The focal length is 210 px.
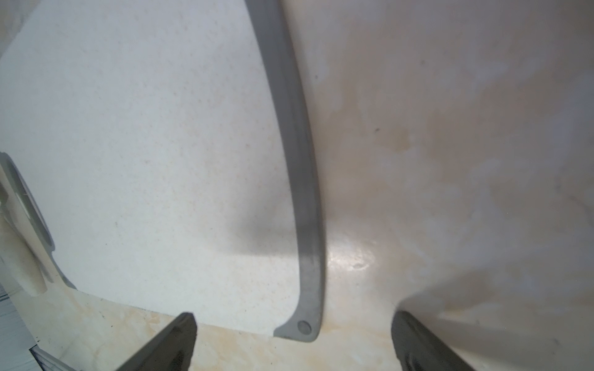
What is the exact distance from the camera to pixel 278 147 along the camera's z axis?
0.089m

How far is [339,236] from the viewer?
93mm

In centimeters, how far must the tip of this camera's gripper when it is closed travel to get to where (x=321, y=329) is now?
3.0

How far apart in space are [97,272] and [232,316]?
0.170 metres

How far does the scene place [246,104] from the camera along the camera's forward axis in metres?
0.089

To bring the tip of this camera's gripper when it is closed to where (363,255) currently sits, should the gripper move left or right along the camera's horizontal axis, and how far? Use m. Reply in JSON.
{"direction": "right", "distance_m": 0.030}

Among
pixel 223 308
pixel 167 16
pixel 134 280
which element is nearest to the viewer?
pixel 167 16

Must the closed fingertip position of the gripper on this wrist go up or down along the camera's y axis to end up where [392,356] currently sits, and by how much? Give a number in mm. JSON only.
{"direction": "down", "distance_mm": 23}

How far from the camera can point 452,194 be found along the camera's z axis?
0.071 meters

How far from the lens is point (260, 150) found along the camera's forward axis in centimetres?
9.4

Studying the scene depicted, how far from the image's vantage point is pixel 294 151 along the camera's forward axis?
0.284ft

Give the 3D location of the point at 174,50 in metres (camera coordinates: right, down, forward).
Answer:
(-0.054, -0.060, 0.094)

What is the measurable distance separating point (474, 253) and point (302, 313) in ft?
0.274

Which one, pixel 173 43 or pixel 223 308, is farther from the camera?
pixel 223 308

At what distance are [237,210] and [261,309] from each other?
0.061 meters

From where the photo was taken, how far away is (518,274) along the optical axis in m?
0.070

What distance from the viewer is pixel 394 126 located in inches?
2.81

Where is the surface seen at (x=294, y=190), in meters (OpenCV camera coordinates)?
(0.000, -0.001, 0.093)

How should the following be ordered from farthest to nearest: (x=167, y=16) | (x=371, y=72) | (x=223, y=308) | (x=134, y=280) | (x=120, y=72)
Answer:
(x=134, y=280) > (x=223, y=308) > (x=120, y=72) > (x=167, y=16) > (x=371, y=72)

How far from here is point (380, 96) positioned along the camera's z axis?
7.0 cm

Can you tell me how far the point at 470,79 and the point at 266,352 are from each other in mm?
169

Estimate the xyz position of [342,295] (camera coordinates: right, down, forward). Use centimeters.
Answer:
(2.4, 4.7, 10.2)

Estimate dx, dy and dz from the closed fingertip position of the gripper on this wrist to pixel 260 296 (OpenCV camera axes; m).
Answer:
(-0.021, 0.008, 0.029)

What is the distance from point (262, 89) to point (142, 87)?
0.071m

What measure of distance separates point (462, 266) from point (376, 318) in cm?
4.4

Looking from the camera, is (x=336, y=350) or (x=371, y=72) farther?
(x=336, y=350)

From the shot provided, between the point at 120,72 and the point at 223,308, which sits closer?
the point at 120,72
